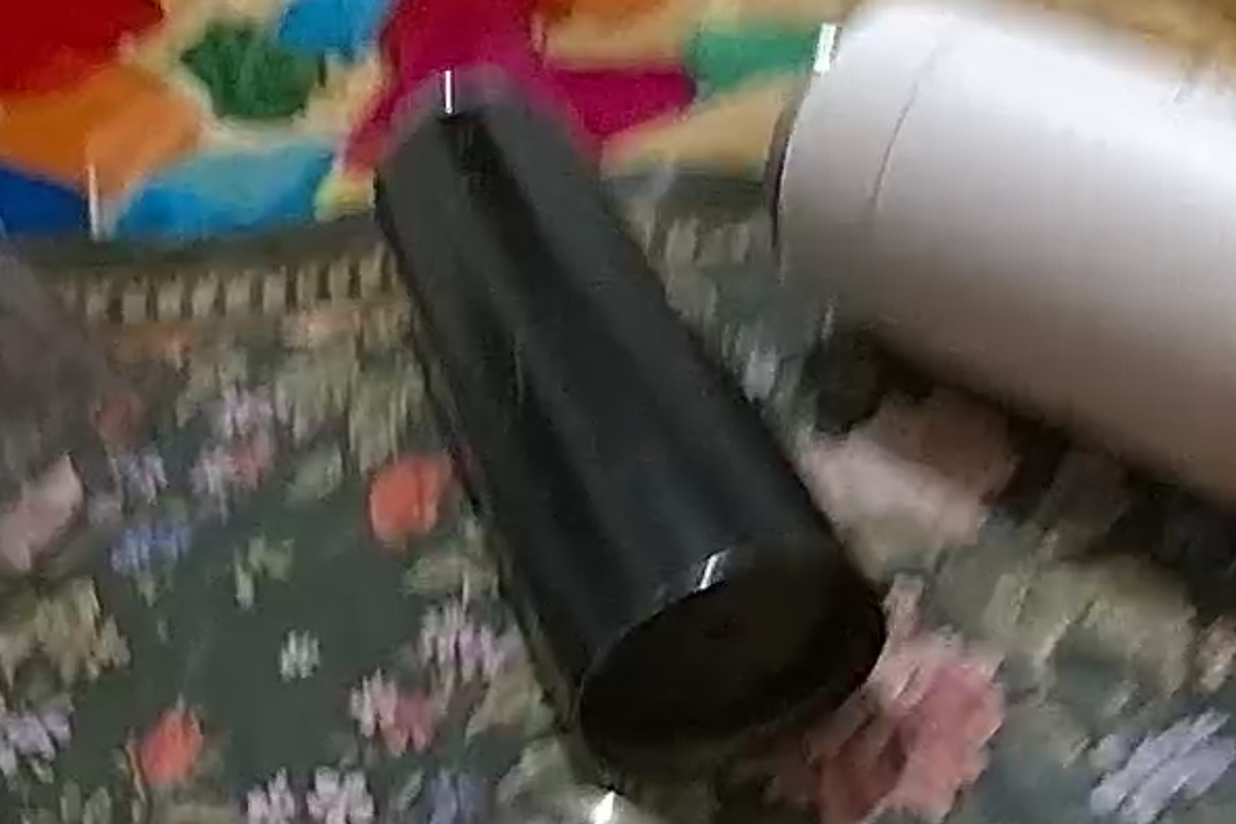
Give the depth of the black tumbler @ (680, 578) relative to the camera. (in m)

0.208 m

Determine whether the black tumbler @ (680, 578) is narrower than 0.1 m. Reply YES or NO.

YES

